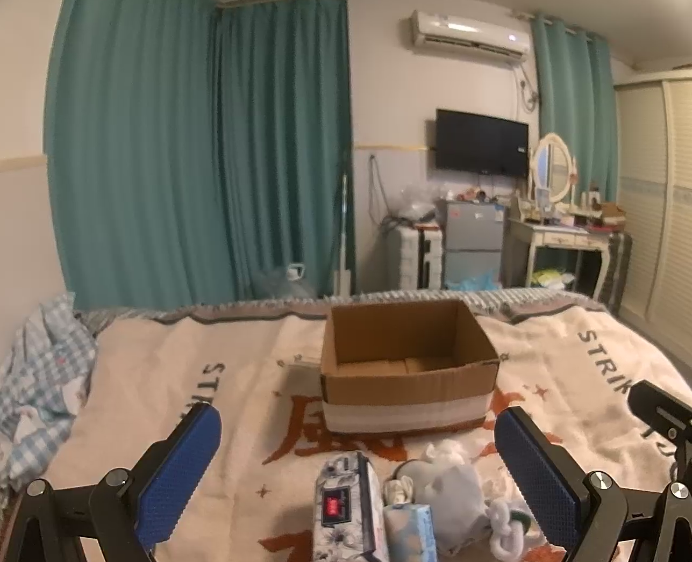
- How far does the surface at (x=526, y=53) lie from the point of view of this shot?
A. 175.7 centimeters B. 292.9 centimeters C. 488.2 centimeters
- A.
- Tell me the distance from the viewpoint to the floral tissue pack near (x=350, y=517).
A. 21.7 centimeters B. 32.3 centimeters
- A.
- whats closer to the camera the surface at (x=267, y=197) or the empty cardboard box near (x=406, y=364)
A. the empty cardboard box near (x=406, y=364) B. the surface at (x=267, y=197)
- A.
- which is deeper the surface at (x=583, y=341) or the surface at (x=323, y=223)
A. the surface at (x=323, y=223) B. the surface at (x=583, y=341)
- A.
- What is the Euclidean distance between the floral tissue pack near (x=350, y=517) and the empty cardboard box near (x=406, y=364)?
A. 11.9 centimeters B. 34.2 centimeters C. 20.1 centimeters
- B.
